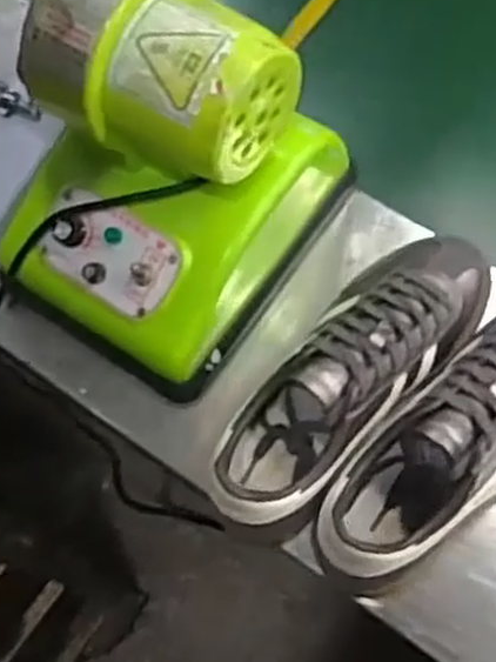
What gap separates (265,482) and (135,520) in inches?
27.72

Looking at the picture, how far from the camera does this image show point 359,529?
1.956ft

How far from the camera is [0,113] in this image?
76.0 cm

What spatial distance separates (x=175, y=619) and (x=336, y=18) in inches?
37.02

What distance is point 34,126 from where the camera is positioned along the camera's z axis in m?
0.750

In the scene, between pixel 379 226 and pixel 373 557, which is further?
pixel 379 226

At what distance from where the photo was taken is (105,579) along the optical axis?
4.096 ft

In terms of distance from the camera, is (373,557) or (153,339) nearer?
(373,557)

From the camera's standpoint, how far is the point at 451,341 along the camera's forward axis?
2.037 feet

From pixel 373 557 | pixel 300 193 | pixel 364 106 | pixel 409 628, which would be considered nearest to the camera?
pixel 373 557

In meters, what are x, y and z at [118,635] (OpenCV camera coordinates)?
(-0.174, 0.414, 1.274)

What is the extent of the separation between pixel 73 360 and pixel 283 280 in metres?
0.171

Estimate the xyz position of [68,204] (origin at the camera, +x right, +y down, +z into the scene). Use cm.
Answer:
(-12.8, -9.2, 65.4)

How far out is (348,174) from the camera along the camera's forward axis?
2.351ft

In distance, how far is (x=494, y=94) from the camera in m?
1.397

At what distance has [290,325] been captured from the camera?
2.365 feet

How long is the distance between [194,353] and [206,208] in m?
0.104

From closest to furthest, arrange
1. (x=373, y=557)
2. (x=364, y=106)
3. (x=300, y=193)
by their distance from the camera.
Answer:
(x=373, y=557) < (x=300, y=193) < (x=364, y=106)

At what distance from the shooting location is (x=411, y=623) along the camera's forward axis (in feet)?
1.951

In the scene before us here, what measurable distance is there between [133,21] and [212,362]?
249mm

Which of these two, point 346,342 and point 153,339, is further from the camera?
point 153,339

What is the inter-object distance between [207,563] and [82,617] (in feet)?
0.584

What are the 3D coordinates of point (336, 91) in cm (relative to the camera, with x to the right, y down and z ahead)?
(14.8, -40.0, 145.7)
